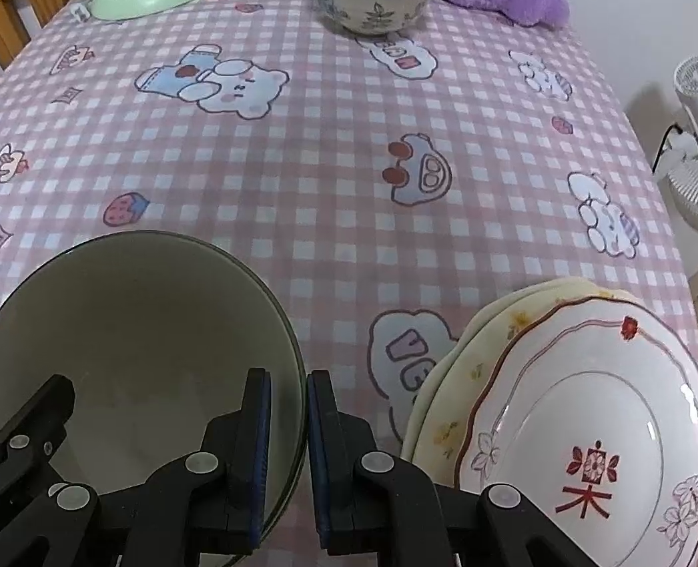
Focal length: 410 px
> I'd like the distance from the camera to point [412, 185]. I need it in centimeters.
26.5 centimeters
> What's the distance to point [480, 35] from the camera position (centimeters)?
37.4 centimeters
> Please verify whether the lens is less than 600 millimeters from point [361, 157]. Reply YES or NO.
YES
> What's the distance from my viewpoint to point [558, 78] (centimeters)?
35.6 centimeters
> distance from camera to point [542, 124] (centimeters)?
31.5 centimeters
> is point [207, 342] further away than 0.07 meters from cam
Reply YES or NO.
YES
